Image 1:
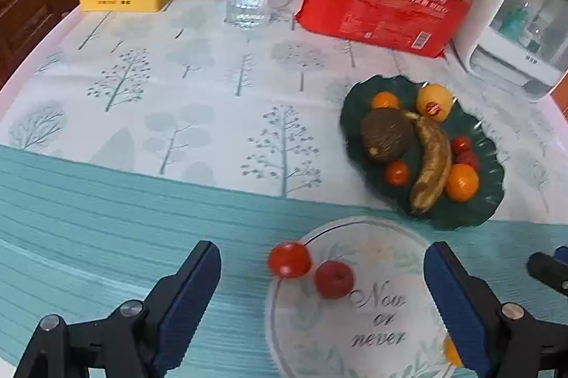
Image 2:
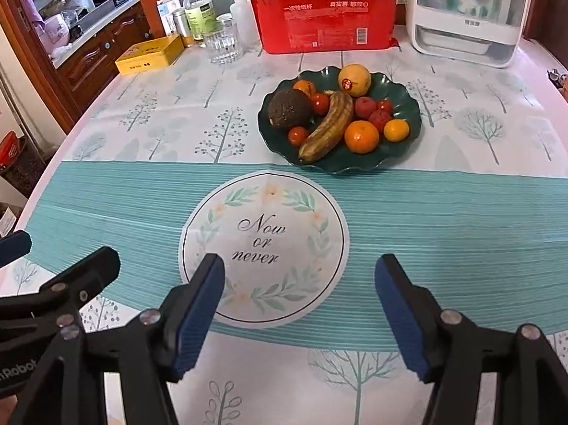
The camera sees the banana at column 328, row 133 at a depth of 0.371 meters.
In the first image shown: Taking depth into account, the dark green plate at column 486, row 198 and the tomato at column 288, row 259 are 0.263 meters apart.
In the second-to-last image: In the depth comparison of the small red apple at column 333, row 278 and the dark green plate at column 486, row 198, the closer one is the small red apple.
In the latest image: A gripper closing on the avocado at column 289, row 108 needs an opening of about 0.064 meters.
